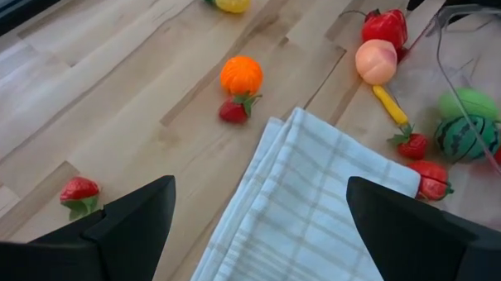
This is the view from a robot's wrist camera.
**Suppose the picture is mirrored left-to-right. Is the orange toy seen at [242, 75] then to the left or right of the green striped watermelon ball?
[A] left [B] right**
B

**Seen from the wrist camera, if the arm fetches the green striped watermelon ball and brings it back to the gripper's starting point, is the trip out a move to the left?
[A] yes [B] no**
B

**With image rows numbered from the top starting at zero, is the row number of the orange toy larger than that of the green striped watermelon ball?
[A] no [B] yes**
A

